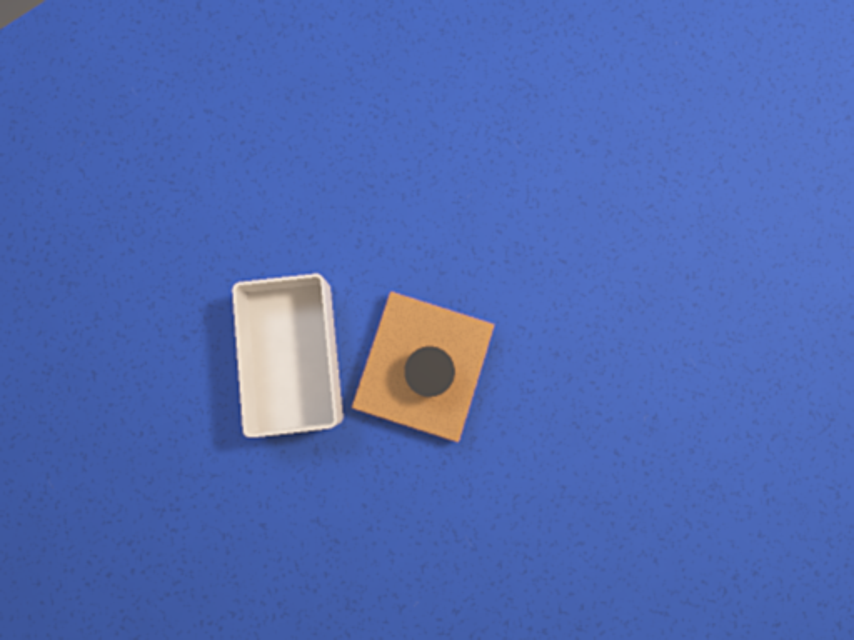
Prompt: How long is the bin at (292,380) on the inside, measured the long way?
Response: 5.1 inches

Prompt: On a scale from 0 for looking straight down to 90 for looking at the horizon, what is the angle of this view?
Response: 7°

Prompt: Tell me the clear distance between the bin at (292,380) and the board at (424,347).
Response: 0.4 inches

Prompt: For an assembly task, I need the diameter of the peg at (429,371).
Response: 1.7 inches

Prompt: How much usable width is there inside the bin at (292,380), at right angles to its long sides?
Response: 2.9 inches

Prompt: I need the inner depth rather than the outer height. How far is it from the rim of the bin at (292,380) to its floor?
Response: 1.3 inches

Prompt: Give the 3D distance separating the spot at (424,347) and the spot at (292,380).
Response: 5.0 inches

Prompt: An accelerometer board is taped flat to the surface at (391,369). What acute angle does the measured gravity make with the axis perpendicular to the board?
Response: 0°

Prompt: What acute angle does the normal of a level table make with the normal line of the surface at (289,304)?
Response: 0°

